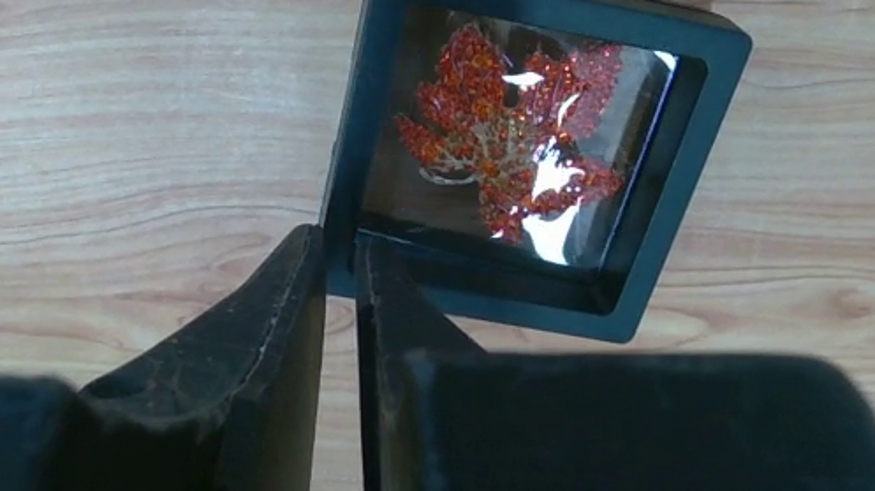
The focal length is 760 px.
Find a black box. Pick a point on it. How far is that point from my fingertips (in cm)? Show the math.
Where the fingertips would meet: pixel (339, 244), depth: about 14.9 cm
Black box: pixel (539, 90), depth: about 14.9 cm
Ahead = object depth - fingertip depth = 14.9 - 14.9 = 0.0 cm
Right of the fingertips: about 4.0 cm
Down from the fingertips: about -3.0 cm
Distance = sqrt(ahead^2 + right^2 + down^2) = sqrt(0.0^2 + 4.0^2 + (-3.0)^2) = 5.0 cm
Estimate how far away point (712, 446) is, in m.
0.03
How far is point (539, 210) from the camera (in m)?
0.16
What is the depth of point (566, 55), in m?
0.15
